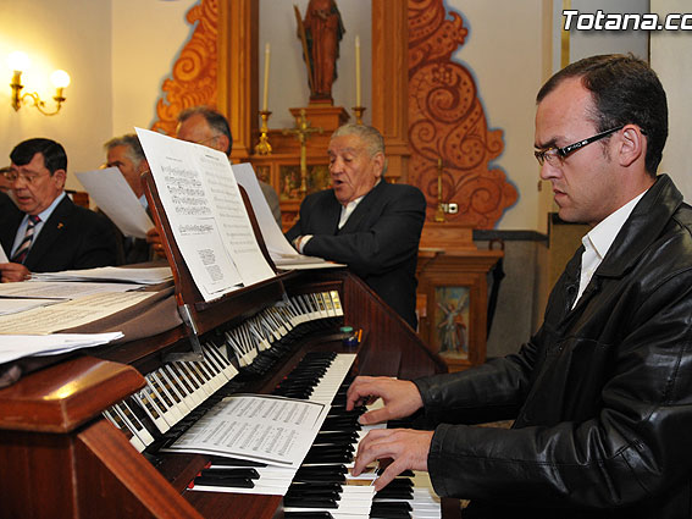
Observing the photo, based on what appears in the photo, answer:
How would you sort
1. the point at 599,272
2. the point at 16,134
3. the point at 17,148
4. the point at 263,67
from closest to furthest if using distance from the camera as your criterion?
the point at 599,272 < the point at 17,148 < the point at 16,134 < the point at 263,67

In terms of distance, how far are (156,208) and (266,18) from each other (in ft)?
20.9

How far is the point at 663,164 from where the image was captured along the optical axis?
9.37ft

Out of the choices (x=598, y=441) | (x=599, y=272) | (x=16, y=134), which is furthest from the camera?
(x=16, y=134)

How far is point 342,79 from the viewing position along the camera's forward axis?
22.9ft

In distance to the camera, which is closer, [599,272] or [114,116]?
[599,272]

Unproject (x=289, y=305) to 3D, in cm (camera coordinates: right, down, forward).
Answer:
(-21, 17, 235)

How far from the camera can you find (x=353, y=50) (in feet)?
22.6

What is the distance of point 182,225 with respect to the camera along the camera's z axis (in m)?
1.37

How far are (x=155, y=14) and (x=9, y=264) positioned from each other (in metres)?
5.23

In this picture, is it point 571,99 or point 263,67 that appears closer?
point 571,99

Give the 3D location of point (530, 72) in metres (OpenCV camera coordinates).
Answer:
(1.86, -1.88, 6.32)

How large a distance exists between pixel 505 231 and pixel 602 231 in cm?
498

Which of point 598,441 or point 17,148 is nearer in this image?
point 598,441

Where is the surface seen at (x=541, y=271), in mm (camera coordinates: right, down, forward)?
(1765, 110, 5672)

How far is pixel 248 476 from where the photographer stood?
1162mm

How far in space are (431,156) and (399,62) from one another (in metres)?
0.99

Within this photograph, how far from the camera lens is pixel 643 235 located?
1374 millimetres

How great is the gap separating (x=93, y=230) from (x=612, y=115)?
9.06 feet

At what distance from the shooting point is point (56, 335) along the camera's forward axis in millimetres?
864

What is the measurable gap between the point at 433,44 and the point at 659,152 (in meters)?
5.33

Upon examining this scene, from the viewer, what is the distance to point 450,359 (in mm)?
5669

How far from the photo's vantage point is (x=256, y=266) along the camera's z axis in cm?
176
